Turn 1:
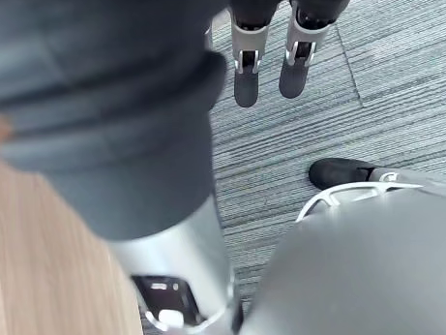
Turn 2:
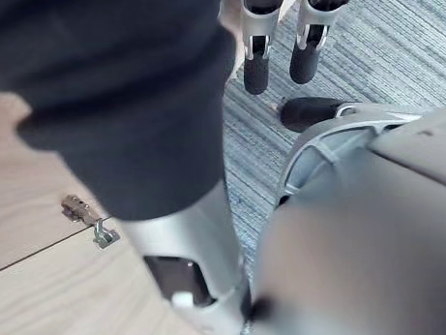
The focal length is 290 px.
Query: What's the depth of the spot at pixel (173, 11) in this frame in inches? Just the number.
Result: 1.8
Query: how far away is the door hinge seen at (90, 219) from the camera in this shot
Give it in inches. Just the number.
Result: 18.3
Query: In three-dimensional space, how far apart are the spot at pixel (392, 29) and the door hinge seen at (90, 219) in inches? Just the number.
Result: 24.3
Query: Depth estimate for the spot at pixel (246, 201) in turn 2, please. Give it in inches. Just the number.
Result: 23.9
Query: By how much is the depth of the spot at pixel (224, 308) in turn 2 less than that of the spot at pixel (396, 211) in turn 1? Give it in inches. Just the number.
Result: 1.3
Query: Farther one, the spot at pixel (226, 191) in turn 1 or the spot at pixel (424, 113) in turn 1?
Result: spot at pixel (226, 191) in turn 1
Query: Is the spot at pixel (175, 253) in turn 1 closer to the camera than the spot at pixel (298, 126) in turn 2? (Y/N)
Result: Y
